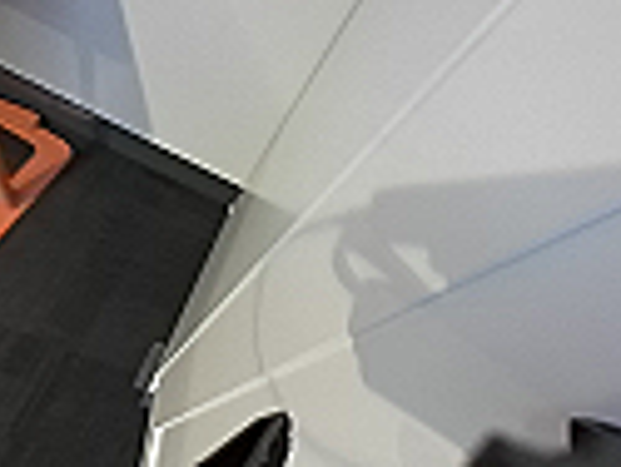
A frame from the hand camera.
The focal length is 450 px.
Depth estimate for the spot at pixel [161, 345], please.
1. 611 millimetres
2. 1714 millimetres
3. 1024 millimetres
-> 3.
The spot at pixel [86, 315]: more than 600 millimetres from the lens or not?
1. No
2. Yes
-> 2.
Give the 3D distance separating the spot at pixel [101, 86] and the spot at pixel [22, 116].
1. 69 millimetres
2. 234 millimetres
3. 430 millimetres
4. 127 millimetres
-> 2.
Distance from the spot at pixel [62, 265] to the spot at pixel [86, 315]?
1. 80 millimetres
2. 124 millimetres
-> 2.
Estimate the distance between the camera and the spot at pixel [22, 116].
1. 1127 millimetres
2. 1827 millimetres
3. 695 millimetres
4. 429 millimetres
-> 1.
